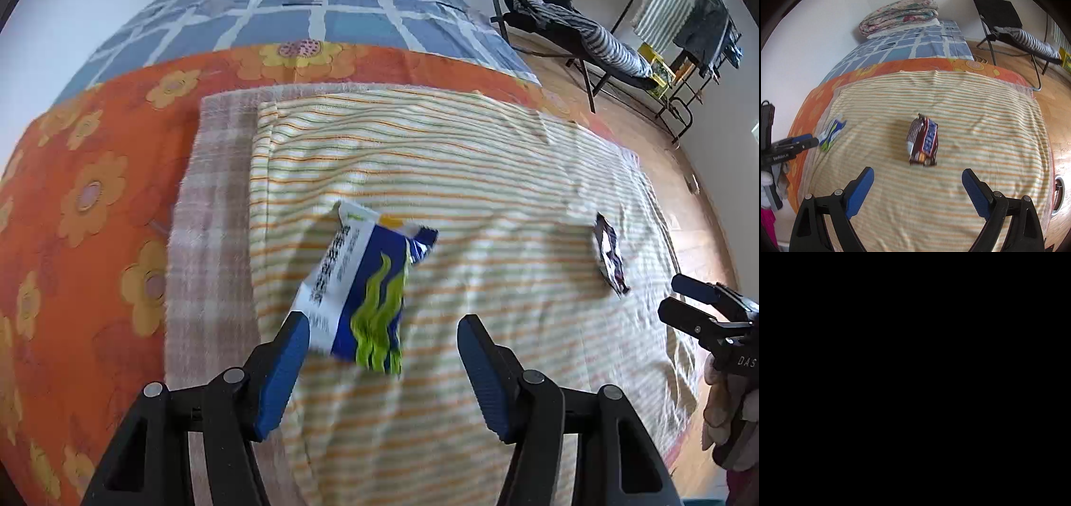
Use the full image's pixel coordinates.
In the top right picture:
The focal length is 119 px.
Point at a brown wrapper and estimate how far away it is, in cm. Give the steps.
Location: (922, 142)
Edges: (920, 164), (925, 116)
Size in pixels = √((925 − 920)² + (164 − 116)²) = 48 px
True size ≈ 7.5 cm
Distance = focal length × true size / size in pixels = 119 × 7.5 / 48 = 18.6 cm
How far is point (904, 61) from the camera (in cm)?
36.0
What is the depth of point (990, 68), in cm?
29.1
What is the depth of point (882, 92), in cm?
27.3
